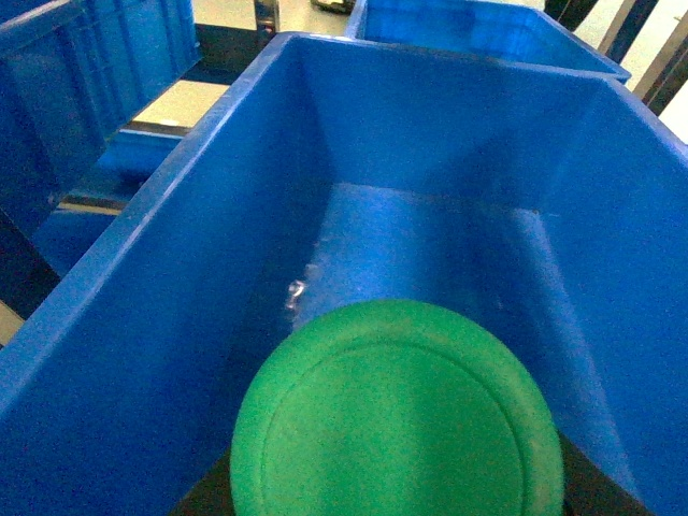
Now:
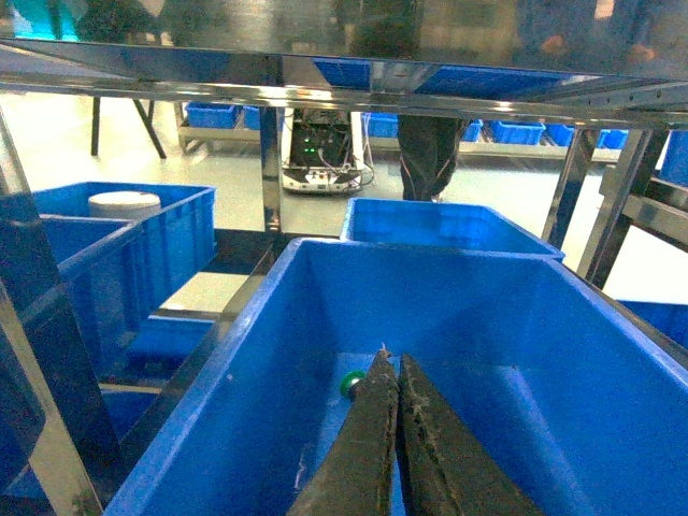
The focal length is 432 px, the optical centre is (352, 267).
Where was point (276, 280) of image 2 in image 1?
[255, 79]
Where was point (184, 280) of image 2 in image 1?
[161, 86]
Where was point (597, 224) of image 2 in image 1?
[671, 40]
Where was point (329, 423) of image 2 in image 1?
[318, 261]
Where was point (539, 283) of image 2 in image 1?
[589, 110]
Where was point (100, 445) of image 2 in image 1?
[24, 279]
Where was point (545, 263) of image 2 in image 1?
[604, 84]
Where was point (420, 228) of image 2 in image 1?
[448, 36]
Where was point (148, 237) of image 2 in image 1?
[100, 23]
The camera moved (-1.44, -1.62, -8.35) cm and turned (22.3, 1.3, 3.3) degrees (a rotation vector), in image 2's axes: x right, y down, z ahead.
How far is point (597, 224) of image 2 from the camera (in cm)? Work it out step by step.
Match in image 1: (671, 40)
Lens distortion: small
Without the rotation = (671, 40) rotated by (-22.3, -1.3, -3.3) degrees = (613, 213)
Disparity in x = 613 - 597 = 16 px
Pixels from centre = 613 - 352 = 261 px
Depth = (focal length * move right - pixels from centre * move ahead) / disparity = (432 * (-1.44) - 261 * (-8.35)) / 16 = (-622.08 - (-2179.35)) / 16 = 1557.27 / 16 = 97.3 cm
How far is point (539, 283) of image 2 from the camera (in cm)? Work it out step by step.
Match in image 1: (589, 110)
Lens distortion: small
Without the rotation = (589, 110) rotated by (-22.3, -1.3, -3.3) degrees = (558, 273)
Disparity in x = 558 - 539 = 19 px
Pixels from centre = 558 - 352 = 206 px
Depth = (focal length * move right - pixels from centre * move ahead) / disparity = (432 * (-1.44) - 206 * (-8.35)) / 19 = (-622.08 - (-1720.1)) / 19 = 1098.02 / 19 = 57.8 cm
